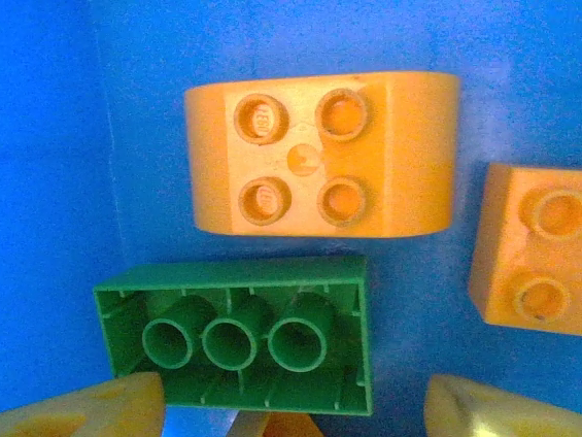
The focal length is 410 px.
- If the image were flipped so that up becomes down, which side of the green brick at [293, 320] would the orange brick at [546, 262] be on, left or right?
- Right
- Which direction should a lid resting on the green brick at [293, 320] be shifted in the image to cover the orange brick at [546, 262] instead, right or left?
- Right
